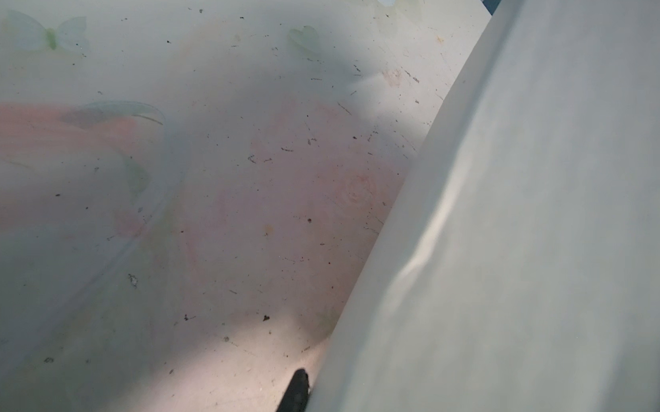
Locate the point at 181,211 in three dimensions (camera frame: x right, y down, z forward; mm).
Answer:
(-100, 4, 184)

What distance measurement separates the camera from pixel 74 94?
0.617ft

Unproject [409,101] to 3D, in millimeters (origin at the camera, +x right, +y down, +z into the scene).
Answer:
(92, -110, 314)

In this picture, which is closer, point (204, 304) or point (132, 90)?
point (204, 304)

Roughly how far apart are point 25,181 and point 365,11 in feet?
1.166

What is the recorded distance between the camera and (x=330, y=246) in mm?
213

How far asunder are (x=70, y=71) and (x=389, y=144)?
254mm

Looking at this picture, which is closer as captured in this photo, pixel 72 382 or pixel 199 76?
pixel 72 382

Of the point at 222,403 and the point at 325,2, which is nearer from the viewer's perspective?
the point at 222,403

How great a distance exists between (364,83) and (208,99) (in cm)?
16.0

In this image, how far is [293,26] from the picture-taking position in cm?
28.8

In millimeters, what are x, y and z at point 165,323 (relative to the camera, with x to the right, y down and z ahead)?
(-97, 66, 157)

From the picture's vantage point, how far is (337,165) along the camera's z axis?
245 mm

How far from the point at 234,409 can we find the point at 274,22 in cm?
31.0

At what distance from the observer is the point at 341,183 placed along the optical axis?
0.784 ft

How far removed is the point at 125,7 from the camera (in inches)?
8.91

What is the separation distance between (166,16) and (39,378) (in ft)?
0.824

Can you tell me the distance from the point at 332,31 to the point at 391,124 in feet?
0.391

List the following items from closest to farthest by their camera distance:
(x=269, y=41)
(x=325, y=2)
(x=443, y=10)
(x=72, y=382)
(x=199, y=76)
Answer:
(x=72, y=382)
(x=199, y=76)
(x=269, y=41)
(x=325, y=2)
(x=443, y=10)

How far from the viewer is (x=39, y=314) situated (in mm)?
141

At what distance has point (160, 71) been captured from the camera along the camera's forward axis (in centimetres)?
21.7

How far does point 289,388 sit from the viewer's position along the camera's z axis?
0.262ft

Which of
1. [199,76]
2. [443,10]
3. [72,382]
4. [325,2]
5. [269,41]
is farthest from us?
[443,10]
